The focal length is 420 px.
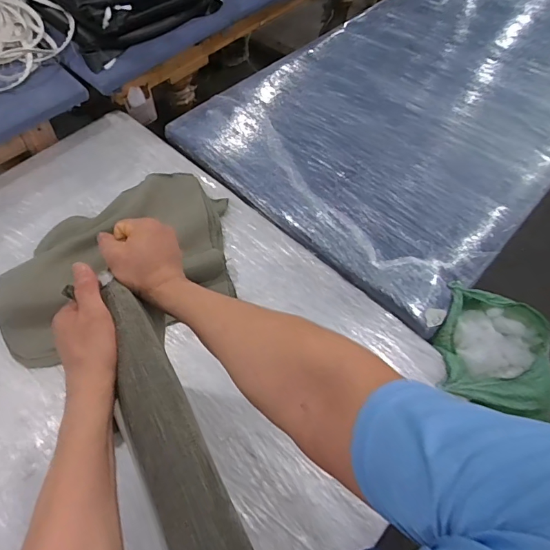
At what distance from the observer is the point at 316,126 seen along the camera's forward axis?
47.46 inches

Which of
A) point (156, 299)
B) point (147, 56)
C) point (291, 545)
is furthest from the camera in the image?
point (147, 56)

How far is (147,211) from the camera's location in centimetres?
97.6

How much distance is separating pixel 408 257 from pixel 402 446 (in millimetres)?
755

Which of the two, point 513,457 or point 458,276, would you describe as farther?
point 458,276

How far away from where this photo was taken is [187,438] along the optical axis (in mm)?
394

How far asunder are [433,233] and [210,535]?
858 mm

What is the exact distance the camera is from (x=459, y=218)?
3.519 feet

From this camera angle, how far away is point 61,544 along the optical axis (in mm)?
326

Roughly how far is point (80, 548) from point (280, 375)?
197mm

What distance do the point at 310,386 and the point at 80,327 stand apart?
0.234 m

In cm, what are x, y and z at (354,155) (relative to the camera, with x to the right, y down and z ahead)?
(21.6, -33.5, 115.3)

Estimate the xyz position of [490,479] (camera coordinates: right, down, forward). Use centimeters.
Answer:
(11.3, 10.5, 24.7)

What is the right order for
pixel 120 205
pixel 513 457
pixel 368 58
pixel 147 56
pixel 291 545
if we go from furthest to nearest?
pixel 368 58 → pixel 147 56 → pixel 120 205 → pixel 291 545 → pixel 513 457

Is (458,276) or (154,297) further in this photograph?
(458,276)

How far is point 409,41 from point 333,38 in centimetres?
26.7

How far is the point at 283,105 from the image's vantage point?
1.245m

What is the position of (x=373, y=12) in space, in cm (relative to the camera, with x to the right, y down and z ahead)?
(40.2, -108.3, 165.7)

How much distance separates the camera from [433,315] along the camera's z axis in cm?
93.9

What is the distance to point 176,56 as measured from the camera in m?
1.261

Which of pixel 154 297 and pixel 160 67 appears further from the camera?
pixel 160 67

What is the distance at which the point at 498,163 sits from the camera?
3.790 feet

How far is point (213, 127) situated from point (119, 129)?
0.281 m
